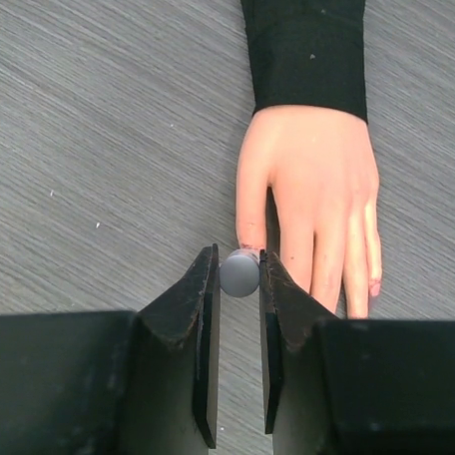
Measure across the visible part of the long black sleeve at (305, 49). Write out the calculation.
Actual span: about 6.9 cm
Opposite edges: (248, 49), (363, 49)
Span in the image = 363 - 248 = 115 px
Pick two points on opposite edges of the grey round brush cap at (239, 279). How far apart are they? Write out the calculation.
Actual span: about 1.7 cm
Opposite edges: (239, 249), (239, 297)
Span in the image = 297 - 249 = 48 px
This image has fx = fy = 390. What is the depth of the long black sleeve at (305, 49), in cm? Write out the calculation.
Depth = focal length * actual span / span in the image = 390 * 6.9 / 115 = 23.4 cm
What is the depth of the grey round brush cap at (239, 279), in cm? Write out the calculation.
Depth = focal length * actual span / span in the image = 390 * 1.7 / 48 = 13.8 cm
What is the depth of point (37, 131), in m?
0.24
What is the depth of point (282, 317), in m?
0.08
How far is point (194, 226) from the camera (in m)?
0.24
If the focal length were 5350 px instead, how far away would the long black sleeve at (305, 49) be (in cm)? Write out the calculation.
Depth = focal length * actual span / span in the image = 5350 * 6.9 / 115 = 321.0 cm
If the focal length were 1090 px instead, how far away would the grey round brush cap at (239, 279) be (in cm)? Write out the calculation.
Depth = focal length * actual span / span in the image = 1090 * 1.7 / 48 = 38.6 cm
